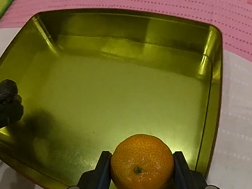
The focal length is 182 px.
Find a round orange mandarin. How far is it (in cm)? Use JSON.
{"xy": [141, 165], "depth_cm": 9.6}
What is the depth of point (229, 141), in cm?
15.6
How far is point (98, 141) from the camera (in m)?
0.166
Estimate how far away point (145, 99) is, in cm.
18.0
